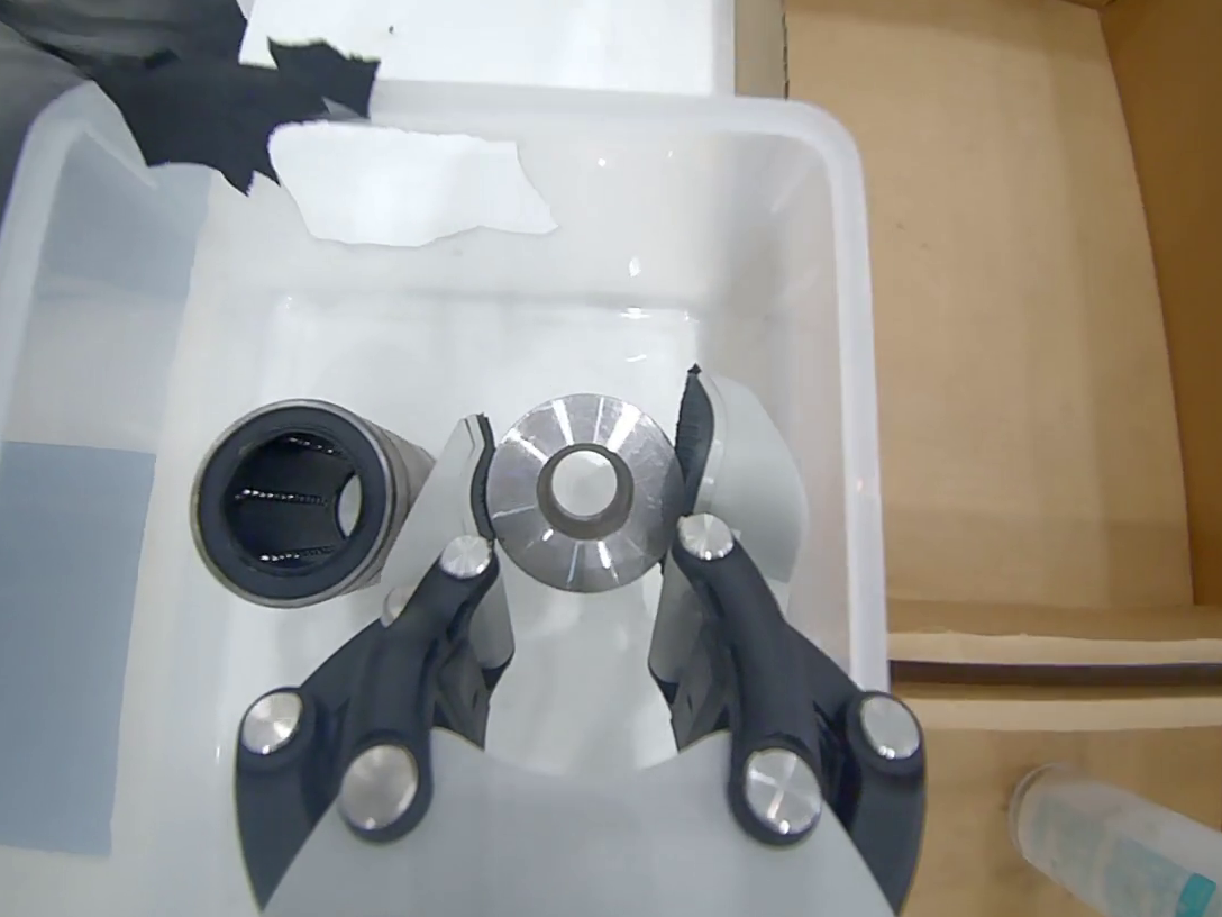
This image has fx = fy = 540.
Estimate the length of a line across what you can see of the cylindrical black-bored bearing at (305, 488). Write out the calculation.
Real span ≈ 5.0 cm
Edge pixels: (249, 600), (345, 410)
Apparent span = sqrt((345 - 249)^2 + (600 - 410)^2) = 213 px
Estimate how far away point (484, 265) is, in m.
0.19
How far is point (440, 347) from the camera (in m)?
0.21
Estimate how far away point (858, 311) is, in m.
0.12
